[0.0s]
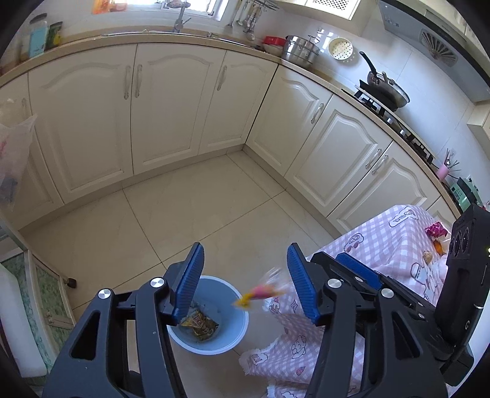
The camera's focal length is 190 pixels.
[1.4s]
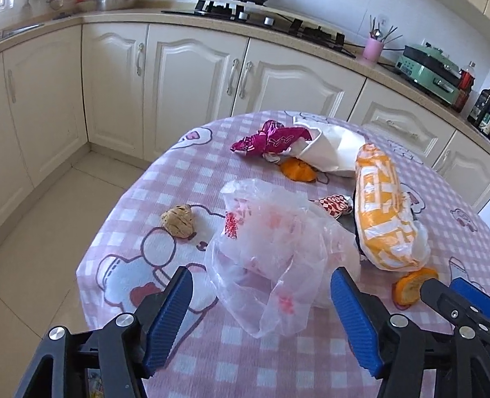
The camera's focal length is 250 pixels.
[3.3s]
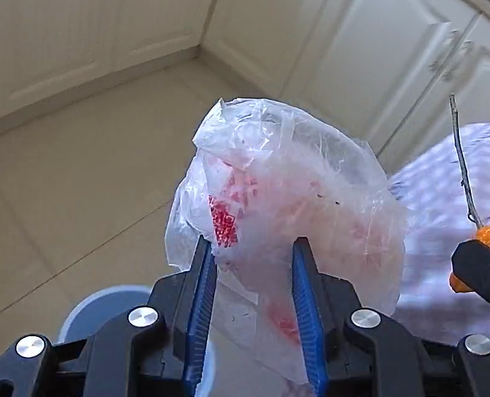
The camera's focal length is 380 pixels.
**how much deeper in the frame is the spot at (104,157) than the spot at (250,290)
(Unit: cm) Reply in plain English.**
The spot at (104,157) is more remote from the camera than the spot at (250,290) by 90.1 cm.

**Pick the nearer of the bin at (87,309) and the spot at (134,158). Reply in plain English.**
In the depth comparison of the bin at (87,309) and the spot at (134,158), the closer one is the bin at (87,309).

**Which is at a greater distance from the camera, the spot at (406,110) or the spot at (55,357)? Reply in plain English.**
Of the spot at (406,110) and the spot at (55,357), the camera is farther from the spot at (406,110).

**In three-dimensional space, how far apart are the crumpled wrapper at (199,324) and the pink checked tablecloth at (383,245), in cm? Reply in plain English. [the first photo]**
The 3D distance between the crumpled wrapper at (199,324) and the pink checked tablecloth at (383,245) comes to 63.9 cm.

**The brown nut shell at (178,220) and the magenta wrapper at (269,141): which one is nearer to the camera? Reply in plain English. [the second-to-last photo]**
In the comparison between the brown nut shell at (178,220) and the magenta wrapper at (269,141), the closer to the camera is the brown nut shell.

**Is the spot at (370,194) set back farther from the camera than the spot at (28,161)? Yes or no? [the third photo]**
No.

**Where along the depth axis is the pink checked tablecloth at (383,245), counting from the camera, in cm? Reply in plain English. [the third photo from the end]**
Along the camera's viewing axis, the pink checked tablecloth at (383,245) is 29.6 cm out.

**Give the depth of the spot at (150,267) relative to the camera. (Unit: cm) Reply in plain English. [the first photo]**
From the lens, the spot at (150,267) is about 69.1 cm away.

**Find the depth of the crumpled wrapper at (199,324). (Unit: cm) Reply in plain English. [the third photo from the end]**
The camera sees the crumpled wrapper at (199,324) at a depth of 57.1 cm.

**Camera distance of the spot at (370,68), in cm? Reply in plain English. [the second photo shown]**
The estimated depth of the spot at (370,68) from the camera is 65.6 cm.

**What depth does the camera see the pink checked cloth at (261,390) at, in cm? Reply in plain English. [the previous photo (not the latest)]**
The distance between the lens and the pink checked cloth at (261,390) is 11.3 cm.

